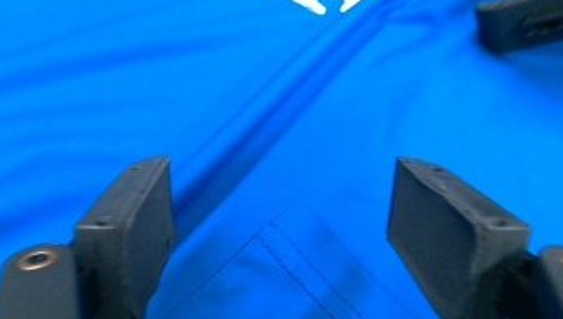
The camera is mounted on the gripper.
Please compare the surface at 23,31 and the surface at 149,217 and say which is nearer to the camera. Return JSON.
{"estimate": "surface at 149,217"}
What's the as-the-crow-flies distance from the surface at 324,199 to the surface at 149,217? (in inches) Return JSON.
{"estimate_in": 3}
What distance separates the surface at 324,199 from the camera? (in inches) Return JSON.
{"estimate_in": 5}
depth of the surface at 408,227
(in inches) Return JSON.
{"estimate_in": 4}
Estimate how far from the lens the surface at 241,227 is. (in inches) Return JSON.
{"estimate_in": 5}
Say which is more distant from the camera: the surface at 4,169 or the surface at 149,272. Return JSON.
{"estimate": "surface at 4,169"}
The surface at 241,227 is how far from the surface at 408,227? (in inches) Return JSON.
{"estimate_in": 2}
